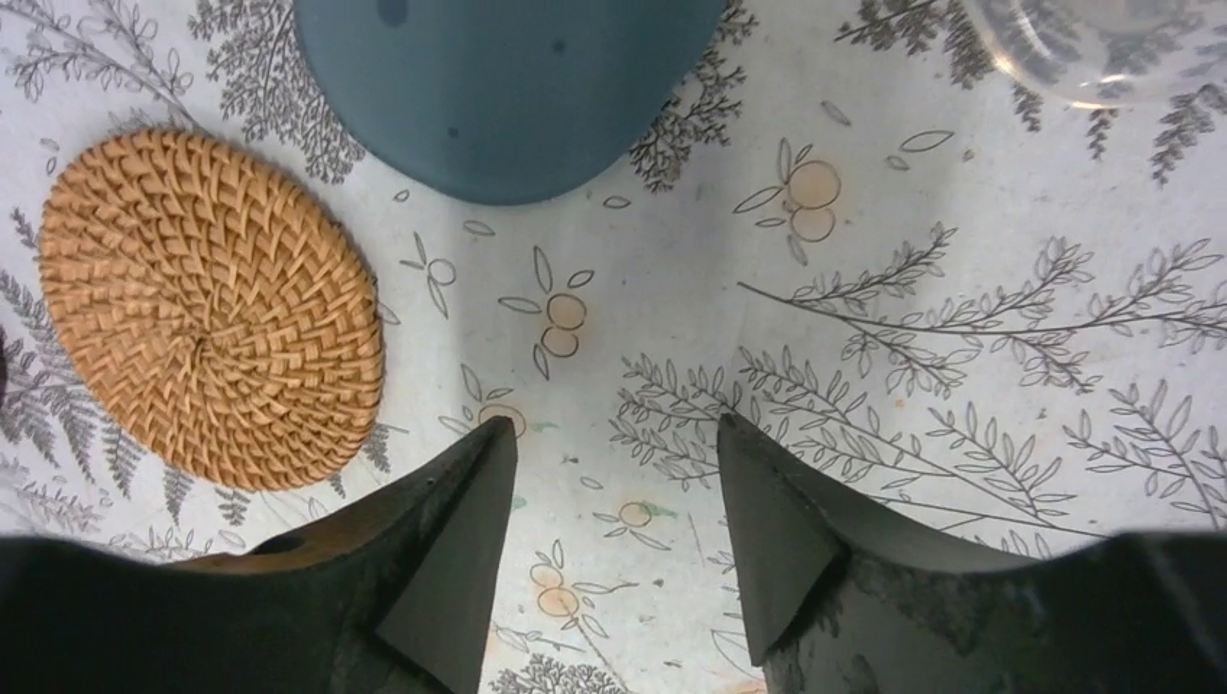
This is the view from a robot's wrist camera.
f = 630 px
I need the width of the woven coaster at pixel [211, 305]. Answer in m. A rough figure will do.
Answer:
0.10 m.
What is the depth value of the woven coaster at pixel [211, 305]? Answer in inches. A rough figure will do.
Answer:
6 in.
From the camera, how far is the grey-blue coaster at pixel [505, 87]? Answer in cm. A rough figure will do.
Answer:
13 cm.
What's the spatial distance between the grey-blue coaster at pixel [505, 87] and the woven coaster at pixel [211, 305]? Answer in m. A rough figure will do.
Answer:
0.10 m.
